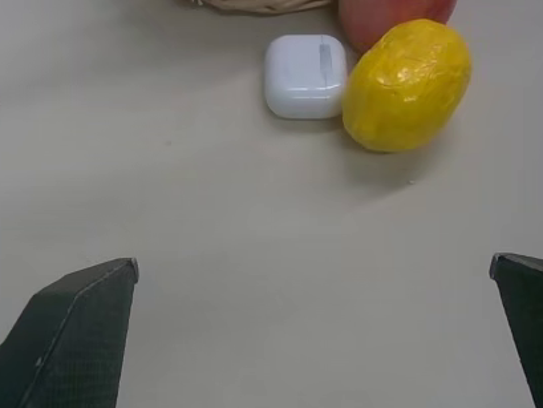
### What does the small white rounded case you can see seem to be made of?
It seems to be made of glossy plastic.

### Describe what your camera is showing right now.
A glossy white rounded case sits beside a shiny yellow lemon-like object on a pale surface, with part of a reddish round object and a woven edge at the top and two dark gripper fingers at the sides.

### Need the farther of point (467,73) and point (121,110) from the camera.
Point (121,110).

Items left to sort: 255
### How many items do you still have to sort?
I still have 255 items to sort.

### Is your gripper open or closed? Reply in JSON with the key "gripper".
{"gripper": "open"}

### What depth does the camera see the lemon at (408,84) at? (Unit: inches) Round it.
9 in.

